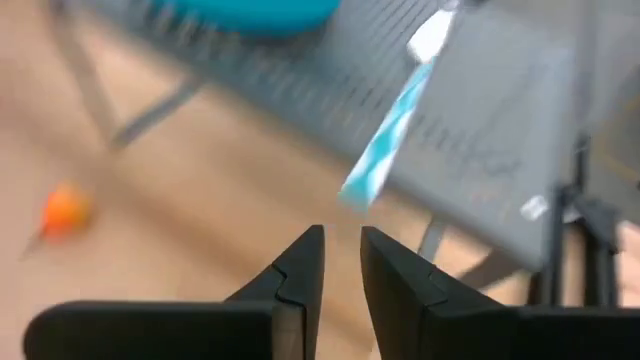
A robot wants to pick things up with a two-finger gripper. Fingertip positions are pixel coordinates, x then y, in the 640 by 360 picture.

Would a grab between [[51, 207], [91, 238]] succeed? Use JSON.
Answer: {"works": true}

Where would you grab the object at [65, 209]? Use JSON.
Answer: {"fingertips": [[58, 257], [90, 188]]}

